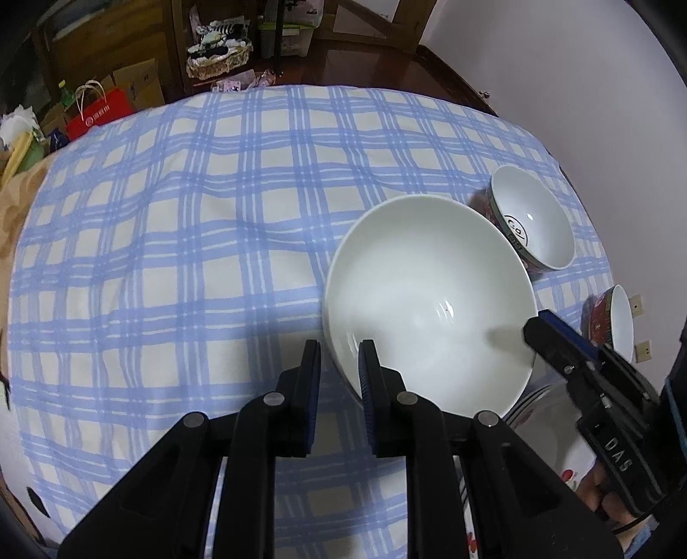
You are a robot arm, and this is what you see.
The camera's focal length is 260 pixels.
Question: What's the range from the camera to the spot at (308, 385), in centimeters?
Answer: 8.6

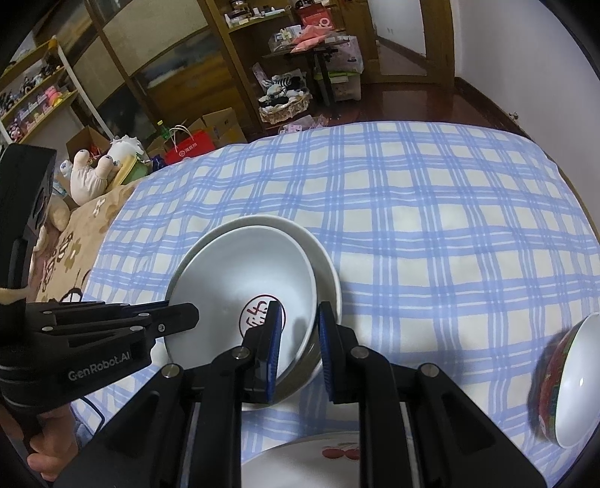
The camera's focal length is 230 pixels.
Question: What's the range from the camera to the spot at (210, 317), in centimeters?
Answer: 16.2

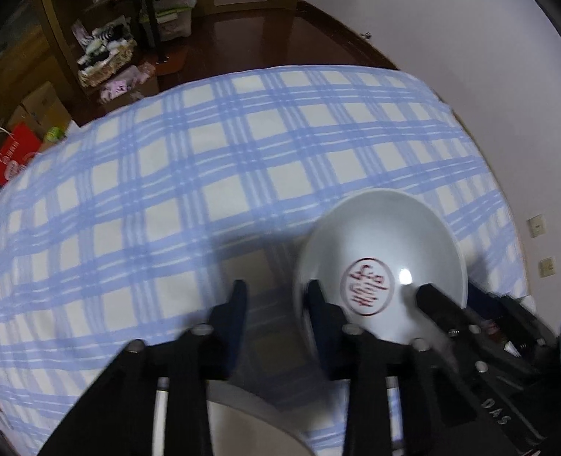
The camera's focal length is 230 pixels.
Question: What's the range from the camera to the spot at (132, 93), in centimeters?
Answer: 61.3

